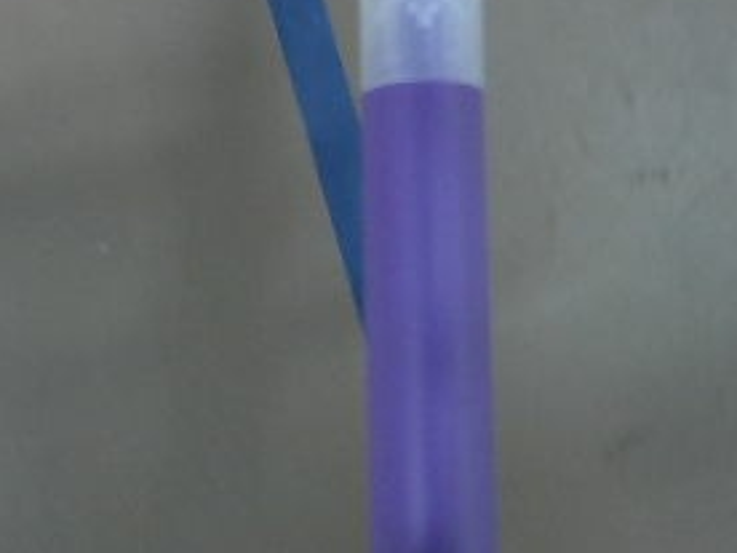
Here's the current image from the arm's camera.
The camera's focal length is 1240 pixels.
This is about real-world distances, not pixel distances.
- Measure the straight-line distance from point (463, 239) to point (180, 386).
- 9.1 centimetres.
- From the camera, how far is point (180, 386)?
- 22.6 centimetres.
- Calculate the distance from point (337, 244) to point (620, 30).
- 6.5 centimetres.
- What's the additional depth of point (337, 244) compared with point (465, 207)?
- 7.4 centimetres.
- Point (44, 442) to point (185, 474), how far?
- 2.7 centimetres.
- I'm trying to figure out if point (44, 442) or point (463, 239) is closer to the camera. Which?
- Point (463, 239).
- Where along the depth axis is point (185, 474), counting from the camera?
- 22.6 centimetres.
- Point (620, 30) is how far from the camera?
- 22.7 centimetres.
